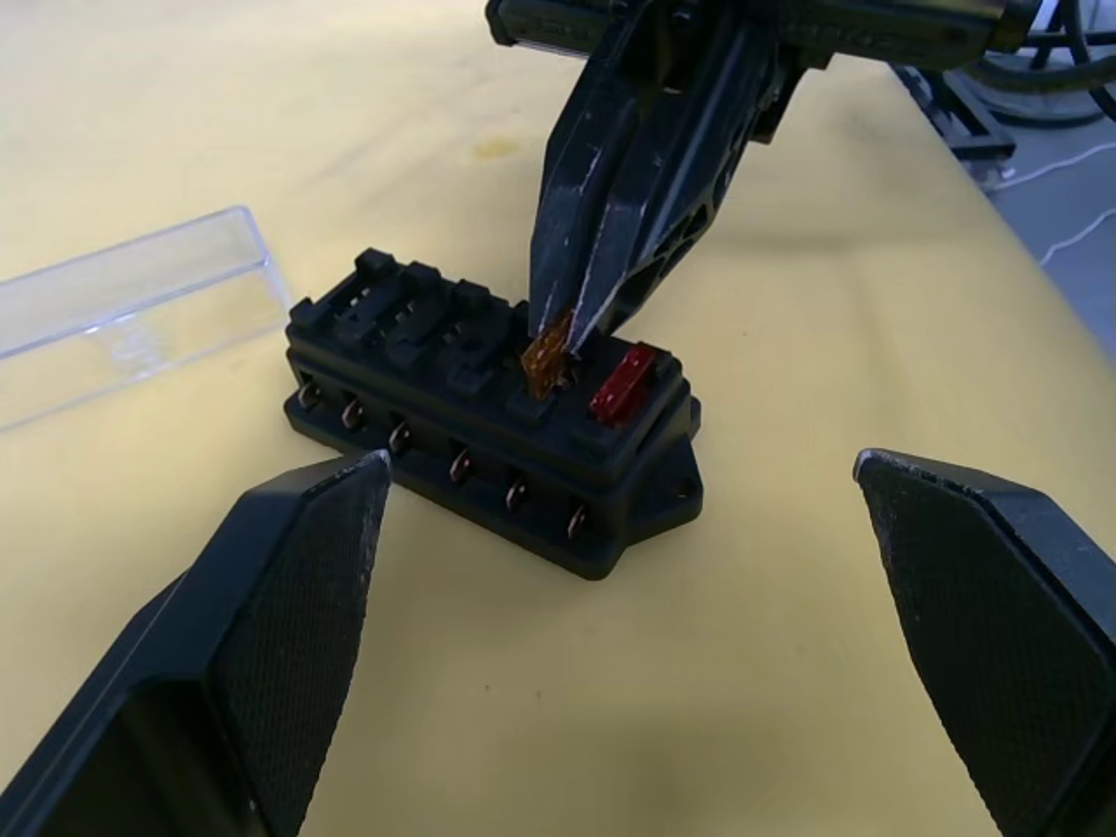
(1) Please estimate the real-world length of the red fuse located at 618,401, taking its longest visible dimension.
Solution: 17 millimeters
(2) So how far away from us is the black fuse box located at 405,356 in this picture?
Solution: 148 millimeters
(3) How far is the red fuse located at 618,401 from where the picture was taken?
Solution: 129 millimeters
